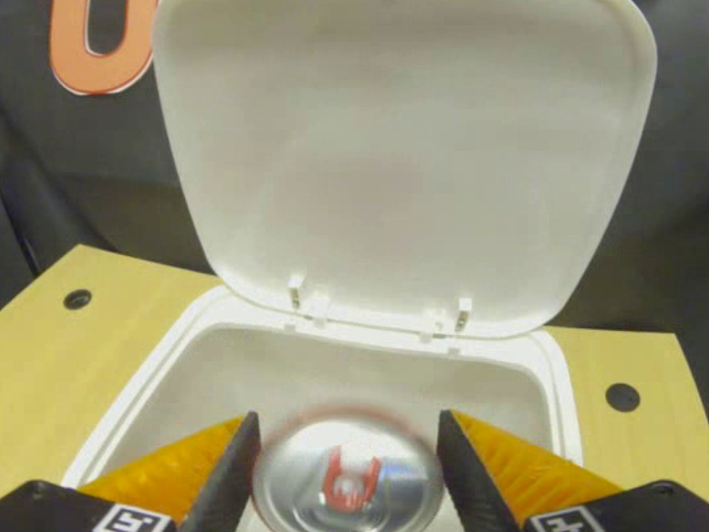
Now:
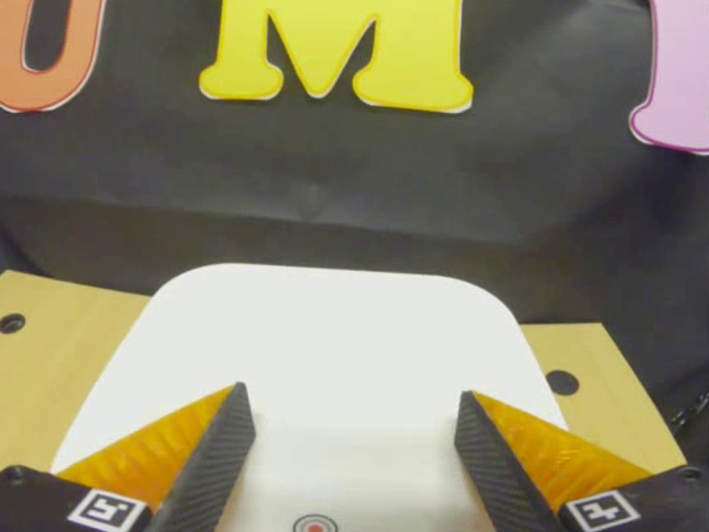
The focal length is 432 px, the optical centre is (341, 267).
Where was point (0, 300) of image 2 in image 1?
[68, 275]
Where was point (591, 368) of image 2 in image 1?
[655, 382]
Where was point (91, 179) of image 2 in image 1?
[160, 161]
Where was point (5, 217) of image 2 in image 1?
[77, 195]
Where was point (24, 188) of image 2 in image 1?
[94, 168]
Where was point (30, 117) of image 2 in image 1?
[97, 99]
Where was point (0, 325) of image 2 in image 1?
[66, 300]
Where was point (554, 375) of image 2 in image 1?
[616, 388]
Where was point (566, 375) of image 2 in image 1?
[628, 388]
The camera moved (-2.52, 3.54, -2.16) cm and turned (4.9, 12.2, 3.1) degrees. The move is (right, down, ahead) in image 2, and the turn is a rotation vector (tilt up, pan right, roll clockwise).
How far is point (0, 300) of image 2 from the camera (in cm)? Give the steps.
In image 1: (68, 275)
Lens distortion: too large to triangulate
Depth by eye ≈ 57.3 cm
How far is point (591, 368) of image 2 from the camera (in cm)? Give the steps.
In image 1: (655, 382)
Lens distortion: too large to triangulate
Depth by eye ≈ 51.0 cm
